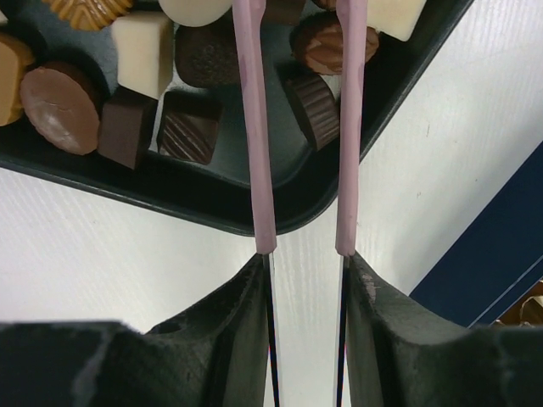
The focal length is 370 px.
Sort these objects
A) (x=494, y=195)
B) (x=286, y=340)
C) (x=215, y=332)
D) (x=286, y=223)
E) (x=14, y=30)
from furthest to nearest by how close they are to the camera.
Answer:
(x=286, y=340) > (x=494, y=195) > (x=286, y=223) > (x=14, y=30) > (x=215, y=332)

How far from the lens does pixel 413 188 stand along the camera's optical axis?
219 millimetres

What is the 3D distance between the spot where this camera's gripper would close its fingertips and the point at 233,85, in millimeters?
81

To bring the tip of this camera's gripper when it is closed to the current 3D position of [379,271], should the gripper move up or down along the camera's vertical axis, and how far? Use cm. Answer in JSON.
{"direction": "down", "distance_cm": 3.0}

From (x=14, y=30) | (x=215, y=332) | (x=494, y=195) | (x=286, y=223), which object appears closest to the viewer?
(x=215, y=332)

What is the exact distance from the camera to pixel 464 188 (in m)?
0.225

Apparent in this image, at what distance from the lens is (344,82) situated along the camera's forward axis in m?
0.108

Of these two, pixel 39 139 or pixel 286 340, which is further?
pixel 286 340

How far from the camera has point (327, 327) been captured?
293 mm

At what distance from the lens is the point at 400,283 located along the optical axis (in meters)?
0.270

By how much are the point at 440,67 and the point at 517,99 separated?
56mm

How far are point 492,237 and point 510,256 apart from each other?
19 mm

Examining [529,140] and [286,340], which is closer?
[529,140]

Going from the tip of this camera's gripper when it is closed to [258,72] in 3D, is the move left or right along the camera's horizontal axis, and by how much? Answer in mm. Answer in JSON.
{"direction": "left", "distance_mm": 19}

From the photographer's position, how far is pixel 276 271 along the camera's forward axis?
24.6 cm

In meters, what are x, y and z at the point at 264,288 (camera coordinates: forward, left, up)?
(0.102, 0.002, -0.024)

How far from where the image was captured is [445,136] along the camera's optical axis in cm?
20.0

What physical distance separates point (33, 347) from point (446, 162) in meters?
0.220

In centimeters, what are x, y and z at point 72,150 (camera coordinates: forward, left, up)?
(16.1, 8.2, 2.2)

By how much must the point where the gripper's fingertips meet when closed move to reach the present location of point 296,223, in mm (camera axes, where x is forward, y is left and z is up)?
(43, 1, 9)

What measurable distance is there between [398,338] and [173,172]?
0.152m

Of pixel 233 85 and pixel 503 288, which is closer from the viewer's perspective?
pixel 233 85

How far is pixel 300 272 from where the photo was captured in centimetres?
25.0

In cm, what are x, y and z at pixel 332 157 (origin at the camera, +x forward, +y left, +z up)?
(18.1, -3.1, 2.3)

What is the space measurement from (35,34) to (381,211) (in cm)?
19.0

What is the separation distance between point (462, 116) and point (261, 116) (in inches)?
5.42

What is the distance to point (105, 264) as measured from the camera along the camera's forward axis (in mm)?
221
